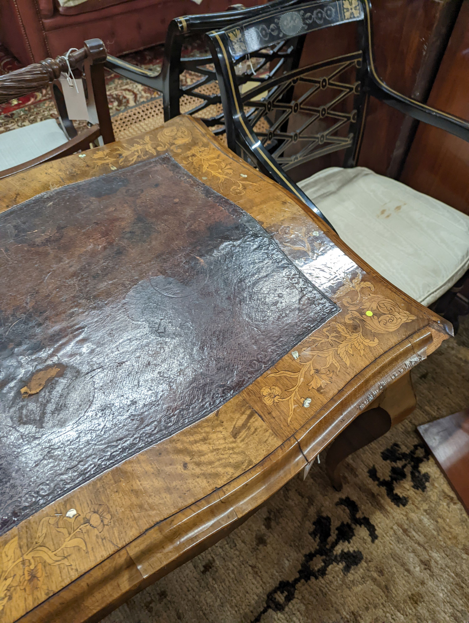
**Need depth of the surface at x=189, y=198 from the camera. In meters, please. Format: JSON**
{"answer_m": 0.789}

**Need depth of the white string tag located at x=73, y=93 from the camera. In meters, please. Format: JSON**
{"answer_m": 0.893}

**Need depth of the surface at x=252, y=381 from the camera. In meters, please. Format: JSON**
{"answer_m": 0.610}

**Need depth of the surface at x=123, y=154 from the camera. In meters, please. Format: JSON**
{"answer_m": 0.851}

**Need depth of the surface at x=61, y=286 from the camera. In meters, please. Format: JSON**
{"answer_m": 0.681}

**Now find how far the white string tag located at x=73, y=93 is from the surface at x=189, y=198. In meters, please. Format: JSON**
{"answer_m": 0.312}

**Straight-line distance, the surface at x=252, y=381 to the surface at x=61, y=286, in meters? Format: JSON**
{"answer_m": 0.286}

